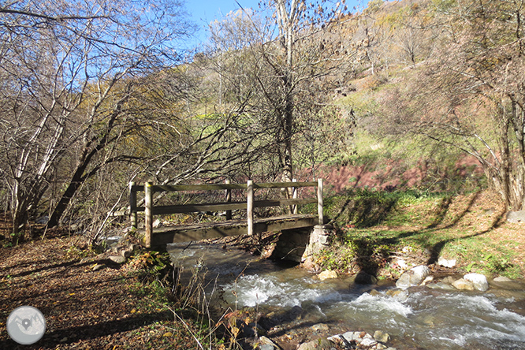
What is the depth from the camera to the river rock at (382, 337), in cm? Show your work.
Edge pixels: (373, 333), (390, 339)
Physical span across the view ≈ 27.4 cm
Span in the image = sqrt((390 - 373)^2 + (339 - 333)^2) = 18 px
Focal length ≈ 310 px
Depth = focal length * physical span / span in the image = 310 * 27.4 / 18 = 471.9 cm
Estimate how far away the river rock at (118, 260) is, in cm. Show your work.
Edge pixels: (109, 258), (125, 258)
Physical span across the view ≈ 31.5 cm
Span in the image = 125 - 109 = 16 px
Depth = focal length * physical span / span in the image = 310 * 31.5 / 16 = 610.3 cm
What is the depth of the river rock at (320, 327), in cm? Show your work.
Edge pixels: (311, 327), (329, 327)
Physical span across the view ≈ 29.8 cm
Span in the image = 329 - 311 = 18 px
Depth = focal length * physical span / span in the image = 310 * 29.8 / 18 = 513.2 cm
